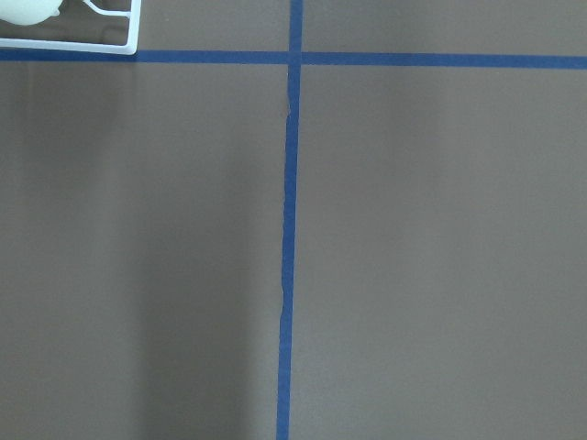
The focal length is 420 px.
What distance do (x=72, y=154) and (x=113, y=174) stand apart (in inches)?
1.44

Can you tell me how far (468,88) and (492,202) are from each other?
0.294 feet

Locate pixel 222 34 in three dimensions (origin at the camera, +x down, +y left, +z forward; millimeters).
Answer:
(-145, 57, 333)

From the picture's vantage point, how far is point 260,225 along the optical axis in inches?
13.15

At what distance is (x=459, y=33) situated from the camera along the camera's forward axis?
327 mm

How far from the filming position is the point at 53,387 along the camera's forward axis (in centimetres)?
34.2

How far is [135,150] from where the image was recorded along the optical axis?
13.26 inches

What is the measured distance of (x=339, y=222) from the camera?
13.06 inches

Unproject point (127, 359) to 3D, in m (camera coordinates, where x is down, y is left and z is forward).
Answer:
(0.113, 0.134, 0.340)

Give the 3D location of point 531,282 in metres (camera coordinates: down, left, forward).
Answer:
(0.050, -0.183, 0.327)

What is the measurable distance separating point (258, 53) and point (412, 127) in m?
0.13

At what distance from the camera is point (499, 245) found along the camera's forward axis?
12.90 inches

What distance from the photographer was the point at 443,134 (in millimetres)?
328

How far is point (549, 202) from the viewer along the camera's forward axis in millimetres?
326

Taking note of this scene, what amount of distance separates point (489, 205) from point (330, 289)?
139 mm

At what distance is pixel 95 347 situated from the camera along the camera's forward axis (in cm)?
34.1

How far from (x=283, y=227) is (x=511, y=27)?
23.3 cm

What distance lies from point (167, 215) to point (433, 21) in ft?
0.84
